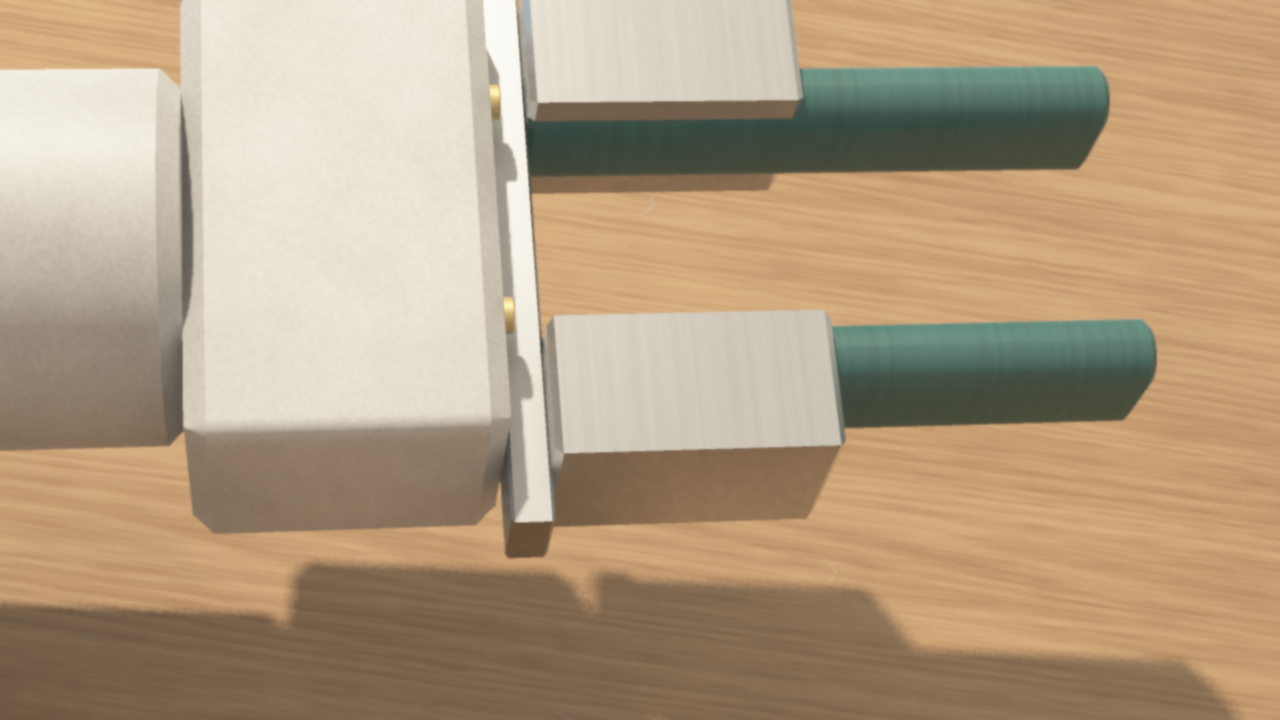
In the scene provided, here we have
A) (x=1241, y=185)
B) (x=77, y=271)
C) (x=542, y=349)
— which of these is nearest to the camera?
(x=77, y=271)

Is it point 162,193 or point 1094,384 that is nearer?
point 162,193

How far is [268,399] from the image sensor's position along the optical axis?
33.7 cm

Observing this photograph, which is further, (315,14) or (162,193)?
(315,14)

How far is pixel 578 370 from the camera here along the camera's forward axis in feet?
1.148

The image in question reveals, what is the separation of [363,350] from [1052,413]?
103 mm

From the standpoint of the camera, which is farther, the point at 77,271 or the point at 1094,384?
the point at 1094,384

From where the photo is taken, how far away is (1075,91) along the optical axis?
15.07 inches

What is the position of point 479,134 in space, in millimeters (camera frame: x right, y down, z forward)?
(-23, -32, 359)

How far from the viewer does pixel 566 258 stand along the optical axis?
514mm

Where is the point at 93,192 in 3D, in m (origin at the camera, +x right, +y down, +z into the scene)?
(-0.072, -0.022, 0.338)

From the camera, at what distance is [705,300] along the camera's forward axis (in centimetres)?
51.0

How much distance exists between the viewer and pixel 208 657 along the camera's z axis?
41.3 cm

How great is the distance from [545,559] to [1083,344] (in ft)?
0.388

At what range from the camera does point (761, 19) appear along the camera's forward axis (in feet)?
1.240

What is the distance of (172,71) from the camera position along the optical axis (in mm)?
543

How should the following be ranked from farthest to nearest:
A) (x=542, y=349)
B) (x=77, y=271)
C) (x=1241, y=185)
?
(x=1241, y=185) > (x=542, y=349) > (x=77, y=271)

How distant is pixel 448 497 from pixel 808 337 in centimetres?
5.5

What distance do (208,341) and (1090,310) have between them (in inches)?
9.51

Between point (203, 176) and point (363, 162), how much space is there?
2.2 centimetres

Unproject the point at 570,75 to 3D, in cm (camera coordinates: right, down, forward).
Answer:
(-1.0, -4.1, 37.0)

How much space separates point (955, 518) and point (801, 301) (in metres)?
0.066

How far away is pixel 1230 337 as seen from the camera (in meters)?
0.529
